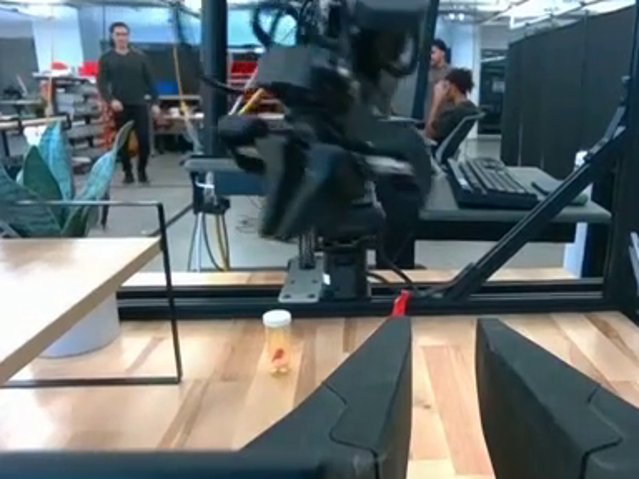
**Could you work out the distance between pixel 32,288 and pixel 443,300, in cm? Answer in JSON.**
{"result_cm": 45.4}

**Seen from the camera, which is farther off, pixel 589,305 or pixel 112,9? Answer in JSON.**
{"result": "pixel 112,9"}

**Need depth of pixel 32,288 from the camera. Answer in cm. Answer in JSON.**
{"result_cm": 38.8}

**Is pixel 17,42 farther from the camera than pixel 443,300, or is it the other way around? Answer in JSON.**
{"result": "pixel 17,42"}

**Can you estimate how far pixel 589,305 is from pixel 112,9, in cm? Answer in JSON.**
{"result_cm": 426.3}

